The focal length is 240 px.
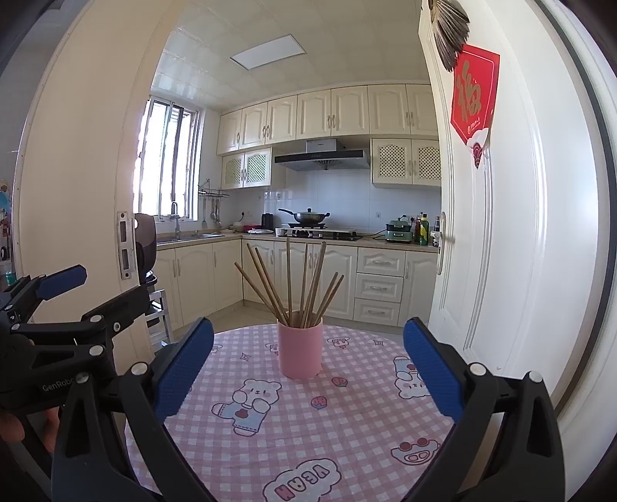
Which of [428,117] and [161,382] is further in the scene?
[428,117]

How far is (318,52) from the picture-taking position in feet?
4.64

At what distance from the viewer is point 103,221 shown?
33.2cm

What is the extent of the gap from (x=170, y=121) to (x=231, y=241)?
1.55 m

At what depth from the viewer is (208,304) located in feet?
6.63

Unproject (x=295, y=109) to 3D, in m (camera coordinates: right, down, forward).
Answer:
(-0.125, -1.464, 2.164)

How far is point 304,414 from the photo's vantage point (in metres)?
0.30

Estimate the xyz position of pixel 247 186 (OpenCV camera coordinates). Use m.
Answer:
(-0.690, -0.752, 2.640)

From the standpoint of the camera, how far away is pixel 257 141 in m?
2.39

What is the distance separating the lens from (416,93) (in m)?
1.68

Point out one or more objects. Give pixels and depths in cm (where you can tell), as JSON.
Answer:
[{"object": "pink checked cloth", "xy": [347, 429], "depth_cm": 26.4}, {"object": "open white door", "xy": [513, 232]}, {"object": "pink cup", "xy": [300, 351], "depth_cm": 37.9}]

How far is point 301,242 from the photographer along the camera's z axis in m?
2.15

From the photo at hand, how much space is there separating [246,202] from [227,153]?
69.2cm

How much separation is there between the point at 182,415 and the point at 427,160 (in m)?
2.29

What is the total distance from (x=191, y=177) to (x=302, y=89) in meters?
1.57

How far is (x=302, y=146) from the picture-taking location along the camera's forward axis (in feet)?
7.70

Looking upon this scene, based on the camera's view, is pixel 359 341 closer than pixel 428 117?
Yes

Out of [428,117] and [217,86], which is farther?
[217,86]
